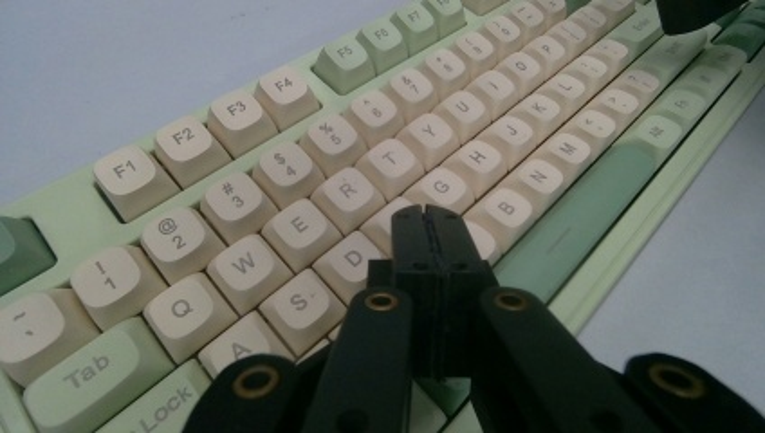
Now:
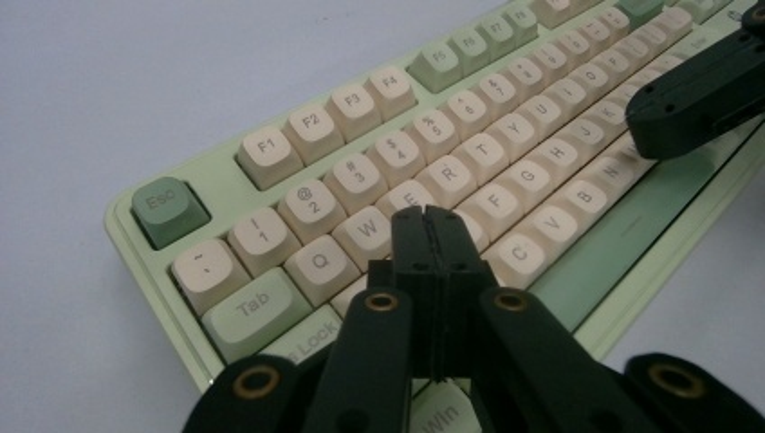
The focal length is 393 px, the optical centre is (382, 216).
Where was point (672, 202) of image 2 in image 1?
[607, 208]
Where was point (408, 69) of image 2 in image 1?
[314, 68]
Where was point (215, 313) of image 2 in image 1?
[35, 388]
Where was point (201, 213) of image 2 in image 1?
[39, 258]
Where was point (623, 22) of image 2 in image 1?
[558, 5]
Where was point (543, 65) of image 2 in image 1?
[467, 57]
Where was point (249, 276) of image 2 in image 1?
[98, 332]
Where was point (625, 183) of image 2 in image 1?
[554, 188]
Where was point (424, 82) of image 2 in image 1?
[330, 82]
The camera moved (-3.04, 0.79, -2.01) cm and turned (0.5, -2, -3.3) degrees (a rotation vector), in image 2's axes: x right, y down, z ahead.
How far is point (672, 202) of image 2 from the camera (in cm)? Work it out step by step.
Match in image 1: (607, 208)
Lens distortion: small
Corrected for the turn = (607, 208) rotated by (-0.5, 2, 3.3) degrees = (626, 225)
Parallax in x = 626 − 672 = -46 px
Pixels from centre = 626 − 382 = 244 px
Depth = (focal length × move right − pixels from centre × move ahead) / parallax = (393 × (-3.04) − 244 × (-2.01)) / (-46) = (-1194.72 − (-490.44)) / (-46) = -704.28 / (-46) = 15.3 cm
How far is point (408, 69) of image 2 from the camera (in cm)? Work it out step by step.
Match in image 1: (314, 68)
Lens distortion: small
Corrected for the turn = (314, 68) rotated by (-0.5, 2, 3.3) degrees = (337, 69)
Parallax in x = 337 − 408 = -71 px
Pixels from centre = 337 − 382 = -45 px
Depth = (focal length × move right − pixels from centre × move ahead) / parallax = (393 × (-3.04) − (-45) × (-2.01)) / (-71) = (-1194.72 − 90.45) / (-71) = -1285.17 / (-71) = 18.1 cm
